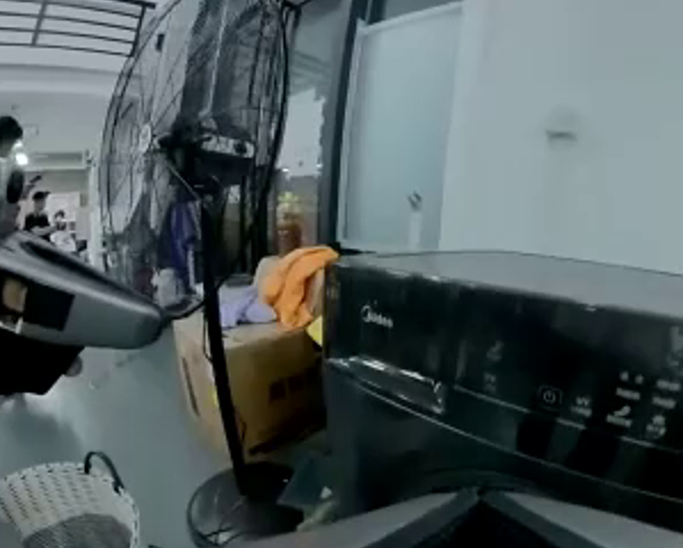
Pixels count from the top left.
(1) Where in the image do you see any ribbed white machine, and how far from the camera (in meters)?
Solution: I can't see the ribbed white machine here.
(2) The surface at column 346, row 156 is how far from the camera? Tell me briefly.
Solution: 2.000 m from the camera.
